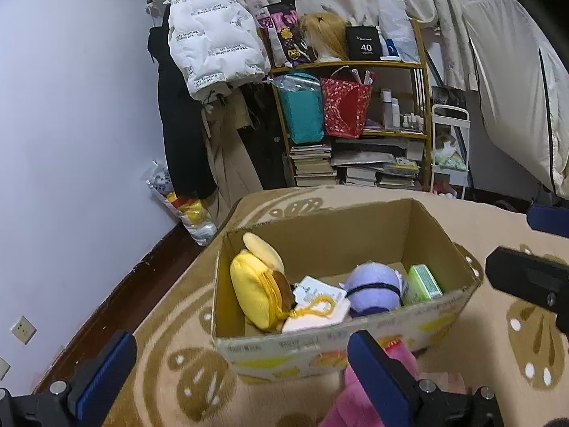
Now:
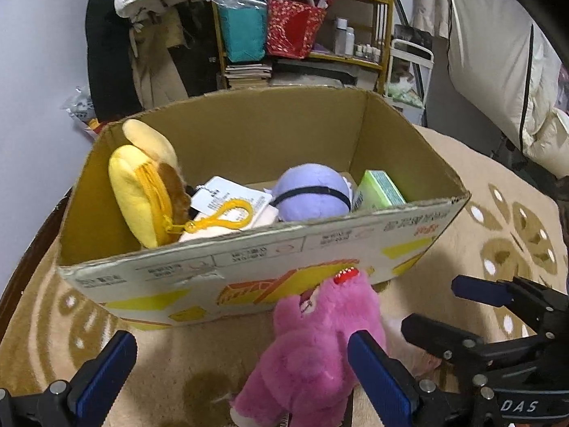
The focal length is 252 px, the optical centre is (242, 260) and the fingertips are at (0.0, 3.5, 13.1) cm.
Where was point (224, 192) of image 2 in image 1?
[313, 289]
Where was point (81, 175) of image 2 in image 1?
[219, 274]
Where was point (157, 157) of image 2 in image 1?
[272, 266]
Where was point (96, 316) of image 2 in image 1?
[203, 372]
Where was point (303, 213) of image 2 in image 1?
[367, 303]
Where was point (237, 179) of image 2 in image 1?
[318, 273]
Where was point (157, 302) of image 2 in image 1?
[270, 363]
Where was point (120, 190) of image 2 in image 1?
[241, 285]
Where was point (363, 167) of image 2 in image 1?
[409, 262]
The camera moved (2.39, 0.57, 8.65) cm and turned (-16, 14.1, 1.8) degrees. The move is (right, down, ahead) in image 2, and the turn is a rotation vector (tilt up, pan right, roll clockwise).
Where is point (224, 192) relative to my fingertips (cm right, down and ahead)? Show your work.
In image 1: (313, 289)
Lens distortion: too large to triangulate
Depth by eye ≈ 18.4 cm
Right of the camera ≈ -1.4 cm
Down from the camera ≈ -5.1 cm
From the fingertips = (right, down, depth) − fingertips = (-1.4, -5.1, 18.4) − (0.0, 3.5, 13.1) = (-1.4, -8.6, 5.3) cm
If I closed now, would that point be between the fingertips? no
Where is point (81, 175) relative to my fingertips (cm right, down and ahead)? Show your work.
In image 1: (219, 274)
Lens distortion: too large to triangulate
Depth by eye ≈ 13.0 cm
Right of the camera ≈ -10.3 cm
Down from the camera ≈ -5.4 cm
From the fingertips = (right, down, depth) − fingertips = (-10.3, -5.4, 13.0) − (0.0, 3.5, 13.1) = (-10.3, -8.9, -0.1) cm
If I closed now, would that point be between the fingertips? no
